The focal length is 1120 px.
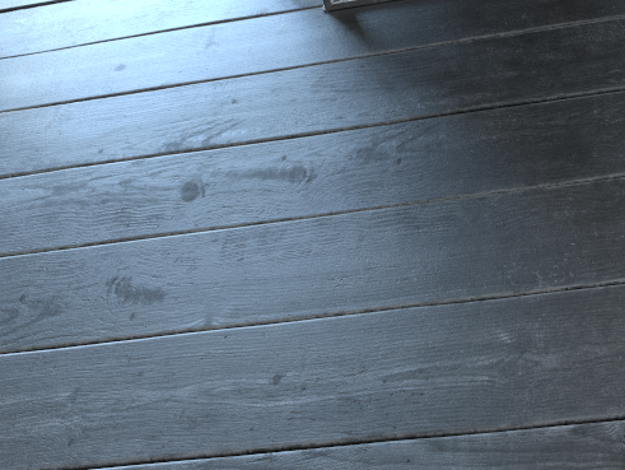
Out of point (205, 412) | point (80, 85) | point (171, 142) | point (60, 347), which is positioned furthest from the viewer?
point (80, 85)

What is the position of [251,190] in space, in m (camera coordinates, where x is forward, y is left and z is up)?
(1.51, 0.08, 0.06)

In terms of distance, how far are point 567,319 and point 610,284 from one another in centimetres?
7

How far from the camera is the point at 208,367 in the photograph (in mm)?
1294

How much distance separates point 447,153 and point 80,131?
0.60 m

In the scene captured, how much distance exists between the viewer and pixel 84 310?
1.42 m

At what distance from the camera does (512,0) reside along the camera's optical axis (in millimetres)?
1678

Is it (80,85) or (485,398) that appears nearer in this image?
(485,398)

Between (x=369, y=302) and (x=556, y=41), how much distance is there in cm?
52

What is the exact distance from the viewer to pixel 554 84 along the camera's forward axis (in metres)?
1.49

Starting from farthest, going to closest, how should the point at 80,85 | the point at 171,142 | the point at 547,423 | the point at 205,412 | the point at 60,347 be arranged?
the point at 80,85
the point at 171,142
the point at 60,347
the point at 205,412
the point at 547,423

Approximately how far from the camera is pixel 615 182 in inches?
52.0

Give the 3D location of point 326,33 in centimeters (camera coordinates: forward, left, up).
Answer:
(175, -2, 31)

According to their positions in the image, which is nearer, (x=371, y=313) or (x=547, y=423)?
(x=547, y=423)

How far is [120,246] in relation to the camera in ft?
4.91

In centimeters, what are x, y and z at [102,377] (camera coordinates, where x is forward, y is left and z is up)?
(133, 23, -16)

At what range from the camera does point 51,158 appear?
1.70m

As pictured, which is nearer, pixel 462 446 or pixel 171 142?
pixel 462 446

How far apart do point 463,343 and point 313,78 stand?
1.95 feet

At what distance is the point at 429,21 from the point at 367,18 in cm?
11

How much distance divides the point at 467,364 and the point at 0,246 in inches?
27.6

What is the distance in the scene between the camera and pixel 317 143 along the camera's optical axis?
1546 mm

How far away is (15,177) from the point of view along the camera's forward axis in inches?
66.3
